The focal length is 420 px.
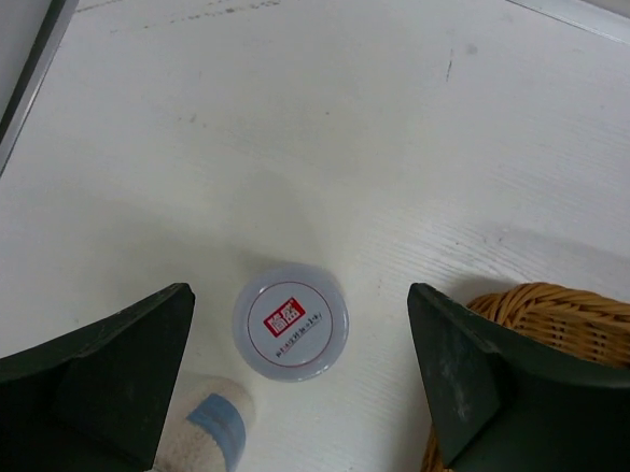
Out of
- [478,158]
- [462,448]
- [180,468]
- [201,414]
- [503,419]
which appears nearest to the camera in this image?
[503,419]

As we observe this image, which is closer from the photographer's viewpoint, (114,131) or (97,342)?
(97,342)

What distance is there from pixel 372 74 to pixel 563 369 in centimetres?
28.9

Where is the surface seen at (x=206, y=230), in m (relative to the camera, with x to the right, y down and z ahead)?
(-0.082, -0.004, 0.317)

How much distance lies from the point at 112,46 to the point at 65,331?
225 mm

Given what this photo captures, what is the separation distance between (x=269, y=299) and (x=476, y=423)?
142 mm

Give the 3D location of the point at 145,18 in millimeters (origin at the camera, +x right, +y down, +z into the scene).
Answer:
(-133, -171, 330)

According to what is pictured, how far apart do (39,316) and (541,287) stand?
354mm

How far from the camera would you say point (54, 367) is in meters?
0.07

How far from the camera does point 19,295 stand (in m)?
0.32

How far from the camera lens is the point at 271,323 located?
21.7 cm

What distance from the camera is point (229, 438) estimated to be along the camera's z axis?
23.9 cm

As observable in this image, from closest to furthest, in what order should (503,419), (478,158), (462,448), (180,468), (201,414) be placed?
1. (503,419)
2. (462,448)
3. (180,468)
4. (201,414)
5. (478,158)

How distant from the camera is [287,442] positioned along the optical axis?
30.4 cm

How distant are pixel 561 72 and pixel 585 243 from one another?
0.13 metres

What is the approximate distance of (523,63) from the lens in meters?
0.32

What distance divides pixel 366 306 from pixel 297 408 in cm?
9.0

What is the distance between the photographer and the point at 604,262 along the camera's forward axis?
30.6cm

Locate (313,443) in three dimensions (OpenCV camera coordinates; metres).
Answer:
(-0.001, 0.153, 0.304)

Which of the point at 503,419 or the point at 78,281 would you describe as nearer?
the point at 503,419

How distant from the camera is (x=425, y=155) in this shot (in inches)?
12.42

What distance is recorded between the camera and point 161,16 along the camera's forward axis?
0.33 meters

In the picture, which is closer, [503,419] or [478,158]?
[503,419]
